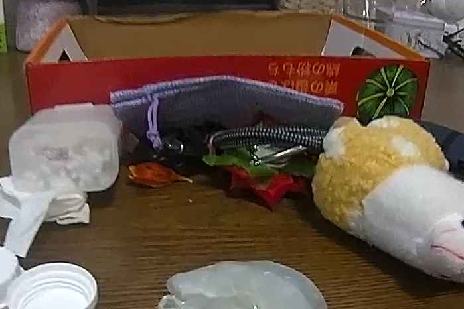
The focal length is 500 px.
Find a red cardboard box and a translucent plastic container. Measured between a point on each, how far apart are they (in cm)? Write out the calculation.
Red cardboard box: at (214, 41), depth ~ 57.5 cm
Translucent plastic container: at (66, 149), depth ~ 28.0 cm
Gap across the image ~ 18.6 cm
Depth gap = 57.5 - 28.0 = 29.5 cm
Straight-line distance = sqrt(gap across the image**2 + depth gap**2) = sqrt(18.6**2 + 29.5**2) = 34.9 cm
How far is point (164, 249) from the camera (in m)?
0.269
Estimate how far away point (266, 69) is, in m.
0.367
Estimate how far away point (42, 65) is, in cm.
33.9
